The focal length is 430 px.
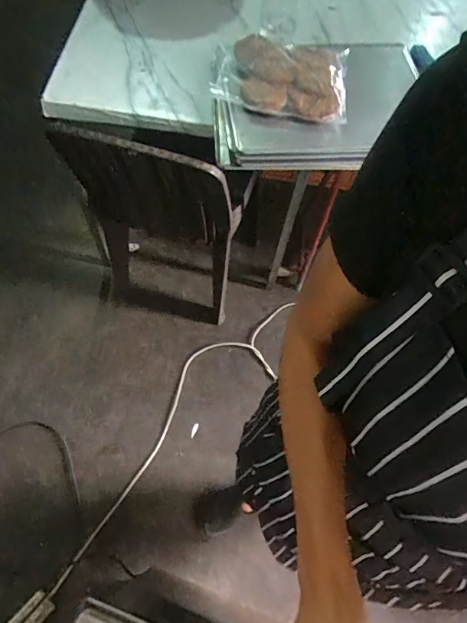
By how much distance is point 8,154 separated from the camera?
1.24 meters

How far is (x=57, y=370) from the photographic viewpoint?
4.490ft

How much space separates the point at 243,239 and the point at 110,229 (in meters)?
0.45

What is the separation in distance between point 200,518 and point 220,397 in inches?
13.59

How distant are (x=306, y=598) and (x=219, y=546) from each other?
98.2 cm

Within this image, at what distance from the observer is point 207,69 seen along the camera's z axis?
1.13 m

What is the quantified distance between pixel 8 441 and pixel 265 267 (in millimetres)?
992

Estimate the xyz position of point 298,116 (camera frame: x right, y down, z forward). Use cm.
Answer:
(13.7, -40.6, 90.1)

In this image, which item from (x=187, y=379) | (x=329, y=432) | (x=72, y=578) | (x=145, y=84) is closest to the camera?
(x=329, y=432)

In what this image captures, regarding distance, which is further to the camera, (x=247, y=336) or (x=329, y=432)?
(x=247, y=336)

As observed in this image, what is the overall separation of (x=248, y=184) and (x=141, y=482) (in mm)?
879

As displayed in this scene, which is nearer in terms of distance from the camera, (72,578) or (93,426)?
(72,578)

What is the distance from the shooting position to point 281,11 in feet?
3.16

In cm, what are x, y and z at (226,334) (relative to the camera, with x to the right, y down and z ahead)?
(-2.2, 7.9, 145.9)

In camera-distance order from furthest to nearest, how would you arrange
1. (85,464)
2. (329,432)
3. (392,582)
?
1. (85,464)
2. (392,582)
3. (329,432)

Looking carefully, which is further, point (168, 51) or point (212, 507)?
point (212, 507)

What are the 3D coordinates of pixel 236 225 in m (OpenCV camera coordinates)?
(0.008, -0.245, 1.230)

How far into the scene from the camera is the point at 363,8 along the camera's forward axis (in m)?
1.31

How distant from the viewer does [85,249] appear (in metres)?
1.57

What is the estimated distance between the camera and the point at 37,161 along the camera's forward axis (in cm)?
130.1

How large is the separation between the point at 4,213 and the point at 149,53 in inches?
32.55

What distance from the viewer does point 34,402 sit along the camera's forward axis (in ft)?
4.30

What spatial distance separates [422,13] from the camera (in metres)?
1.28
